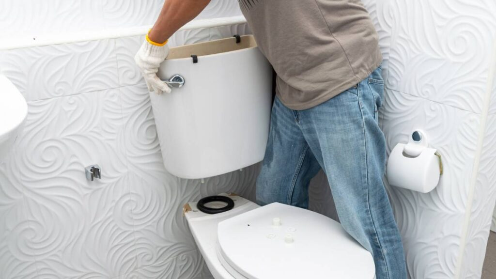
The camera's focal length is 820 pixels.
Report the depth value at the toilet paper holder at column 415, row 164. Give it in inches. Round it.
About 85 inches from the camera.

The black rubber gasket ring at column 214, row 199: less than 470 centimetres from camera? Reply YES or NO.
YES

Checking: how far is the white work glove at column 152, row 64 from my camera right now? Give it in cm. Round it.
I'd say 219 centimetres.

